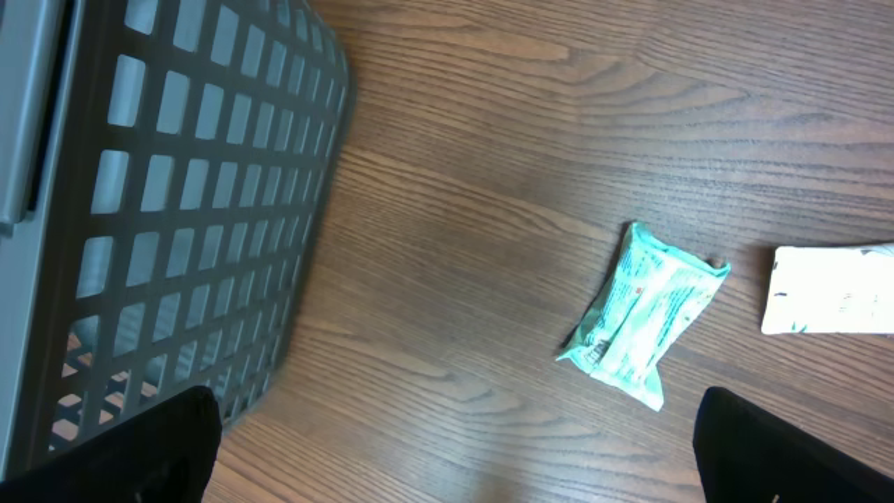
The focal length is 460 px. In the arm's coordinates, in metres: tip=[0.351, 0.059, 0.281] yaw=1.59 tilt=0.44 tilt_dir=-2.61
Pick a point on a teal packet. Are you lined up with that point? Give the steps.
Teal packet: at (662, 285)
Spot straight below the gripper: (526, 267)
Offset right in the image ≈ 0.103 m
Offset up in the image ≈ -0.009 m
Image right, in the arm's axes = (cos(yaw), sin(yaw)) = (cos(1.59), sin(1.59)) = (-0.019, 1.000)
Image up, in the arm's axes = (-sin(yaw), cos(yaw)) = (-1.000, -0.019)
Move = offset right × image right + offset up × image up = 0.103 × (-0.019, 1.000) + (-0.009) × (-1.000, -0.019) = (0.007, 0.103) m
Target = tip + move = (0.351, 0.059) + (0.007, 0.103) = (0.358, 0.162) m
Length of the move = √(0.007² + 0.103²) = 0.103 m
Lined up (within 0.02 m)? 0.103 ≥ 0.02, so no
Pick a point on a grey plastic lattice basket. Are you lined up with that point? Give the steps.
Grey plastic lattice basket: at (200, 91)
Spot straight below the gripper: (526, 267)
Offset right in the image ≈ -0.138 m
Offset up in the image ≈ 0.099 m
Image right, in the arm's axes = (cos(yaw), sin(yaw)) = (cos(1.59), sin(1.59)) = (-0.019, 1.000)
Image up, in the arm's axes = (-sin(yaw), cos(yaw)) = (-1.000, -0.019)
Move = offset right × image right + offset up × image up = -0.138 × (-0.019, 1.000) + 0.099 × (-1.000, -0.019) = (-0.096, -0.140) m
Target = tip + move = (0.351, 0.059) + (-0.096, -0.140) = (0.255, -0.081) m
Length of the move = √((-0.096)² + (-0.140)²) = 0.170 m
Lined up (within 0.02 m)? 0.170 ≥ 0.02, so no
